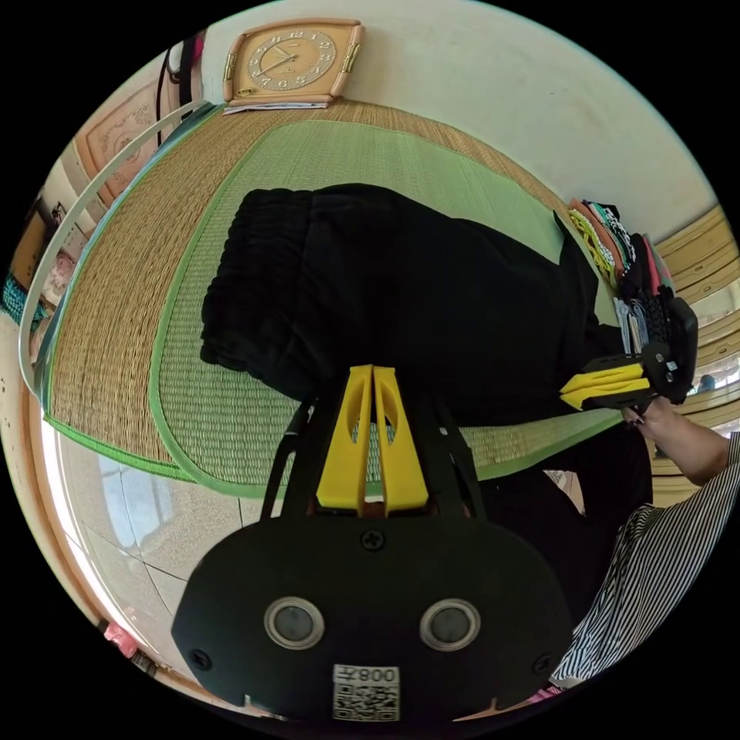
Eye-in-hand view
The surface at <322, 330> is at a depth of 19cm.
The straight-line distance between the surface at <359, 287> and the surface at <546, 251> is 61cm.
As the crow flies, the surface at <538, 398> to the surface at <322, 330> is 32cm.
The picture puts the surface at <518, 237> at a depth of 40cm.
The camera sees the surface at <546, 251> at a depth of 43cm.
